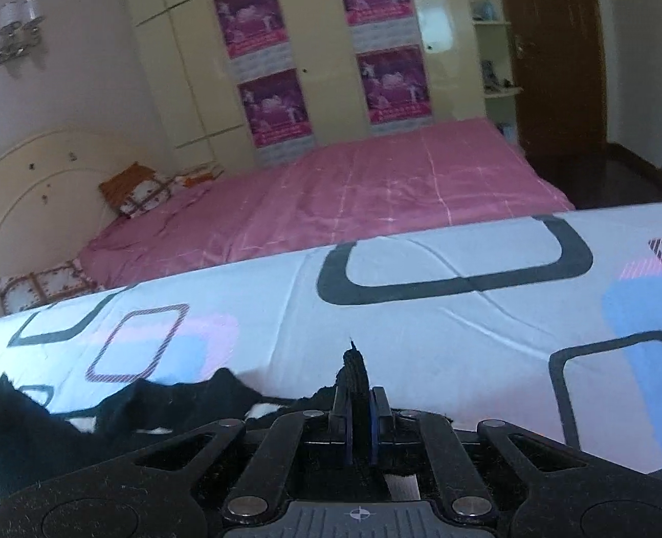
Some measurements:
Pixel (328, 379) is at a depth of 0.234 m.
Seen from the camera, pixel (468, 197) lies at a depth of 0.914 m.
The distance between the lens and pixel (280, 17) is 1.812 m.
